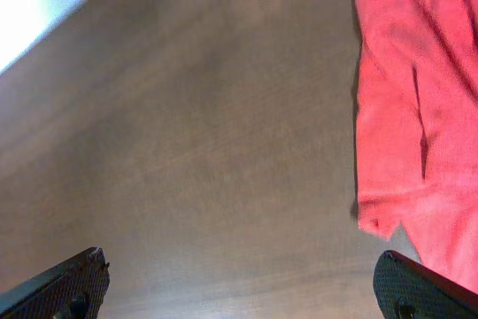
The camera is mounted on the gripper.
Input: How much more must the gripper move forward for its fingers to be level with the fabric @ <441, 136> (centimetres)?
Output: 14.6
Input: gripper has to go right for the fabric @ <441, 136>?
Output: Yes
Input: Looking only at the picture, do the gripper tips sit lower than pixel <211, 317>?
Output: No
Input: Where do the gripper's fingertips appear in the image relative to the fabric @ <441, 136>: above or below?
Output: Below
